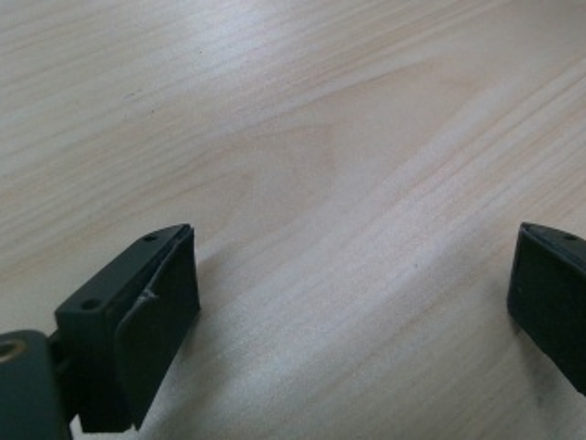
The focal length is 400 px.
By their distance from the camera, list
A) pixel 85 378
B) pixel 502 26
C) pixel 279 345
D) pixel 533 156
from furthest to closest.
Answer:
pixel 502 26 > pixel 533 156 > pixel 279 345 > pixel 85 378

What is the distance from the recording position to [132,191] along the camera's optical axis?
121mm

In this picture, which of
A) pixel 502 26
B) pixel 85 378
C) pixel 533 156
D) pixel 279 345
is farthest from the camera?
pixel 502 26

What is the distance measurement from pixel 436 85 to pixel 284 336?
9.8 cm

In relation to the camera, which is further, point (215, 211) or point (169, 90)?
point (169, 90)

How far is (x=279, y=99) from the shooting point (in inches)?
5.29

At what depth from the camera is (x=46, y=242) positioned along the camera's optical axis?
115 mm

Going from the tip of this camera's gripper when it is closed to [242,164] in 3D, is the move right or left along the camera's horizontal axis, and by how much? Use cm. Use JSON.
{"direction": "left", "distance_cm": 3.1}

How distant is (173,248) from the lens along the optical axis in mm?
82

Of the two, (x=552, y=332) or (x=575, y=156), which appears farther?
(x=575, y=156)

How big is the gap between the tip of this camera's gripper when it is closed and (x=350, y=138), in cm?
3.7

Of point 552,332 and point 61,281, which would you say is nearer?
point 552,332

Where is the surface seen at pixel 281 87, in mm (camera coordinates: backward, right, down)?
(-137, -4, -46)

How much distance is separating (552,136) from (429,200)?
4.9cm

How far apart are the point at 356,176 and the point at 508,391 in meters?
0.070

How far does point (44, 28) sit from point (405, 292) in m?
0.160

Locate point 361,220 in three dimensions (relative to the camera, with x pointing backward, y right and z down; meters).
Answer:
(-0.114, 0.020, 0.000)

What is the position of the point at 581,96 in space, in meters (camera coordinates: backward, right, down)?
(-0.131, 0.099, -0.043)

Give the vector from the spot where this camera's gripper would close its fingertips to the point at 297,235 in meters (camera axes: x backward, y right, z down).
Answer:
(-0.001, -0.015, -0.003)

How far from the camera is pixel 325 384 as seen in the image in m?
0.097

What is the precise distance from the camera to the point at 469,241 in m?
0.110

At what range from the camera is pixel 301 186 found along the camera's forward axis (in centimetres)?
12.0

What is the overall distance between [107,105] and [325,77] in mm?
74

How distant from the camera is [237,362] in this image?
0.100 meters

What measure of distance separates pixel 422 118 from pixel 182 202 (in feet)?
0.266

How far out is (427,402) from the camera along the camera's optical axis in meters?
0.094

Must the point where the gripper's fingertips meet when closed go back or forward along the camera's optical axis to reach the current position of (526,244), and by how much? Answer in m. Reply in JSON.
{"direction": "back", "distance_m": 0.032}
